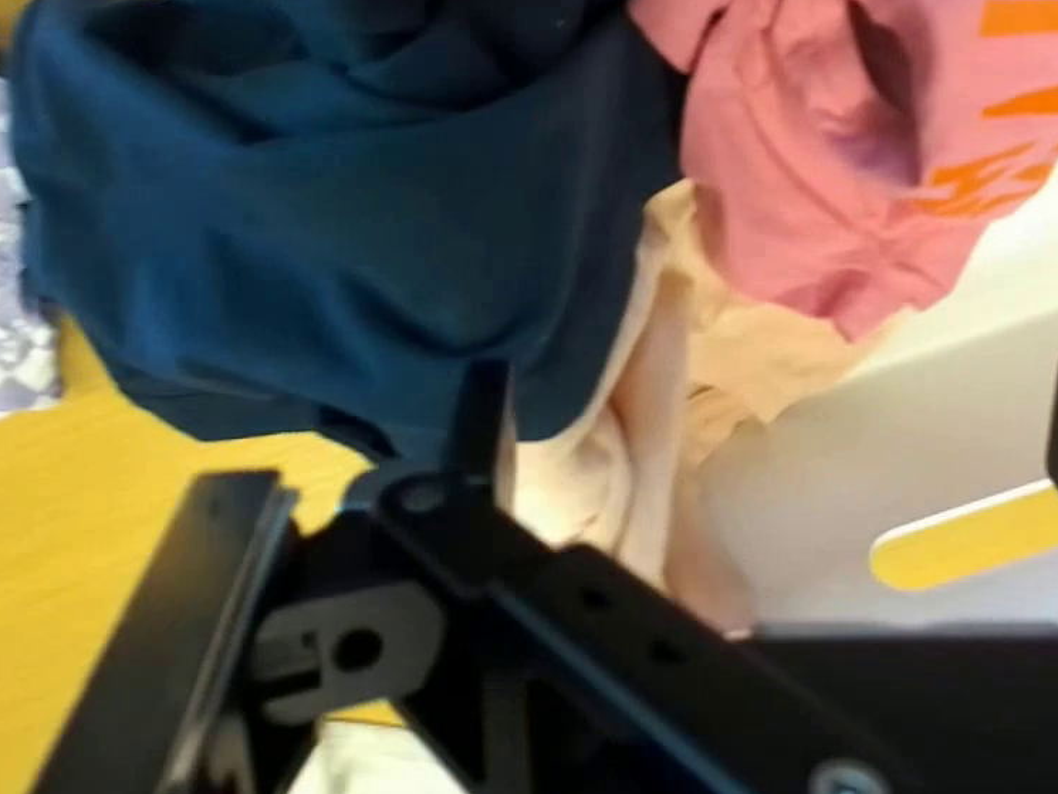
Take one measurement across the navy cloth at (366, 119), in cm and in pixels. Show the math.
Physical size ≈ 18.5 cm
Opposite edges: (13, 119), (676, 119)
Apparent size = 676 - 13 = 663 px
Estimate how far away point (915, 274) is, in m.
0.389
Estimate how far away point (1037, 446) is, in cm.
40.9
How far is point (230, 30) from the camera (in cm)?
26.6
